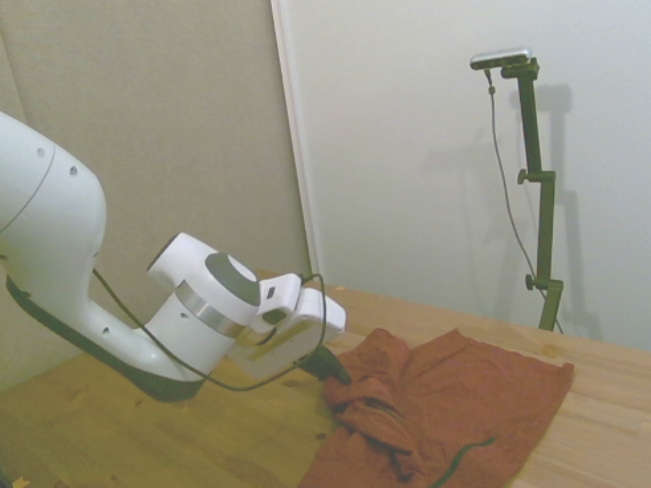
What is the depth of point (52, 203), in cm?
44.8
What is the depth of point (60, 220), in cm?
45.6
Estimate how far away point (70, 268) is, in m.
0.48
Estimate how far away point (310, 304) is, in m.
0.71
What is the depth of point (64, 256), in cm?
47.2
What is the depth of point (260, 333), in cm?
71.3
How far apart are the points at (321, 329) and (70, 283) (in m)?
0.34
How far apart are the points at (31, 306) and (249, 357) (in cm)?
35.9
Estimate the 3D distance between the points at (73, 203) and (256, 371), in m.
0.44
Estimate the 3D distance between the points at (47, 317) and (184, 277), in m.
0.16
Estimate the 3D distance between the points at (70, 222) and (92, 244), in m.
0.03
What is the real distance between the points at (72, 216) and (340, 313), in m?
0.39
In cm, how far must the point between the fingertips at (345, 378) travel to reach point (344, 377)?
1.8
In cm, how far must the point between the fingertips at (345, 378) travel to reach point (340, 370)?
2.6
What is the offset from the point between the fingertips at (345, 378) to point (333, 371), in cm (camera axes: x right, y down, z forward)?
-1.9, -1.8, -2.5
